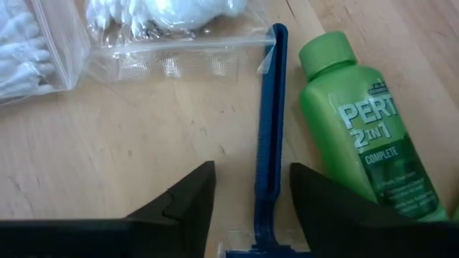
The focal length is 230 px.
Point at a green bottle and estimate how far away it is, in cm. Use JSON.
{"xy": [373, 144], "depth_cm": 8.0}
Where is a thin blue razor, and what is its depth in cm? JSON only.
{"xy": [269, 129], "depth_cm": 10.5}
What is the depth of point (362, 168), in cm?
8.0
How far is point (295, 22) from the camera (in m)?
0.118
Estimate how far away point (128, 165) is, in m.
0.103
